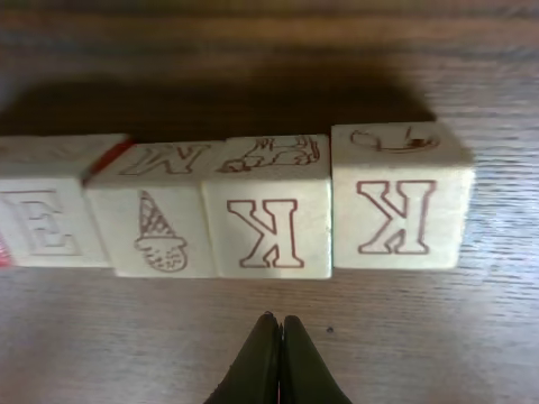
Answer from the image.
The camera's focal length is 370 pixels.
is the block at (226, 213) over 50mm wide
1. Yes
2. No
2.
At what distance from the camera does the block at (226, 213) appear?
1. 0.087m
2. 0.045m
1.
